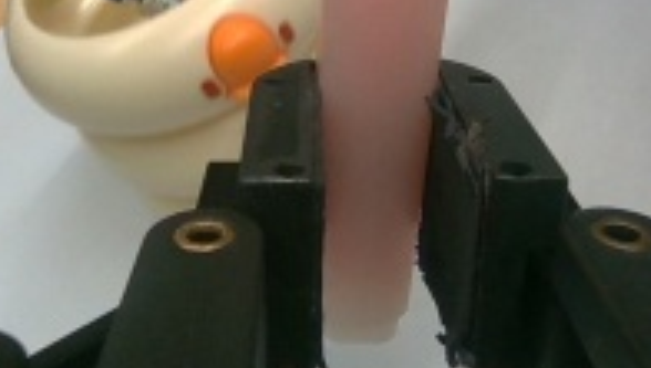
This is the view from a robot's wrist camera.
which is deeper the spot at (41, 309) or the spot at (58, 61)
spot at (41, 309)

I need to know if the spot at (599, 130) is closer than 50 cm to the camera. (yes/no)
Yes.

Can you estimate how far the spot at (599, 130) is from the spot at (44, 319)? Report lengths in centimeters. Leave out the unit.
19.9

How far back from the lens is the spot at (78, 253)? Report lengths in centimeters. Leave out the unit.
27.2

Does the spot at (293, 51) lie beyond 10 cm of the camera? (yes/no)
Yes.

Tell me how far into the scene the spot at (44, 319) sits, measured from the camera. Report lengths in centimeters. Leave out the unit.
26.0

